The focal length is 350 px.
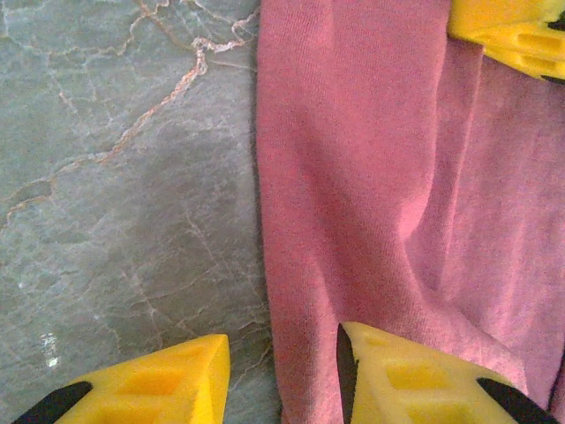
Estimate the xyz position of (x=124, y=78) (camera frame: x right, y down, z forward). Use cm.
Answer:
(-4.1, -3.6, 9.1)

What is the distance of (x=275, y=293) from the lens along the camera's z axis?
109mm

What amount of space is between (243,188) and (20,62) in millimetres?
64

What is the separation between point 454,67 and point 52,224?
13.0 cm

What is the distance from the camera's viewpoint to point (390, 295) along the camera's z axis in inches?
4.31

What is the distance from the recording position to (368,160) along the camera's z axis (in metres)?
0.109

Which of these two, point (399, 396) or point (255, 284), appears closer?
point (399, 396)

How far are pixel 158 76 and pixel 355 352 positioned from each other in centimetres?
8.5

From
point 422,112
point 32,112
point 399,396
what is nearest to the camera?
point 399,396

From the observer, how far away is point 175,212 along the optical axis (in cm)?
9.8

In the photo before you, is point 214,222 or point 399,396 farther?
point 214,222

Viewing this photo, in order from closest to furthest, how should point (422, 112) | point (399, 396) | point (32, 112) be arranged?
point (399, 396) → point (32, 112) → point (422, 112)

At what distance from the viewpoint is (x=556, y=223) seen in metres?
0.132

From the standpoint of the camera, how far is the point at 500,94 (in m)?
0.119

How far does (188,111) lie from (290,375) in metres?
0.088

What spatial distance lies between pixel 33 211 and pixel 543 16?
138 millimetres

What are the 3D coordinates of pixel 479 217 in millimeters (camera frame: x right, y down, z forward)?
(72, 2, 123)

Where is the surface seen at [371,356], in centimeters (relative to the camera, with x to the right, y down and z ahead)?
(2.0, 3.0, 7.3)

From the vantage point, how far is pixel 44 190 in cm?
8.9

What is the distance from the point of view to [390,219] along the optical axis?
4.28 inches

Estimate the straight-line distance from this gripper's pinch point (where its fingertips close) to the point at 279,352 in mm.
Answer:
21

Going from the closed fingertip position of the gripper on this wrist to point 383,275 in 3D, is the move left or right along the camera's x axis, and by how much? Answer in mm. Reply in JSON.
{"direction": "right", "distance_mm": 32}

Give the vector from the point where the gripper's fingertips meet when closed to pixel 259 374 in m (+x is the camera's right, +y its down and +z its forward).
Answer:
(-0.007, 0.017, 0.017)

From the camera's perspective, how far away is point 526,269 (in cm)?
13.1

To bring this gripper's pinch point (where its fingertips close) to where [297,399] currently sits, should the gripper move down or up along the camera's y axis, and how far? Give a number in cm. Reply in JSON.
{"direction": "down", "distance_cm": 2.6}

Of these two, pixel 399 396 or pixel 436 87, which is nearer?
pixel 399 396

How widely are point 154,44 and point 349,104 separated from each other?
0.190 ft
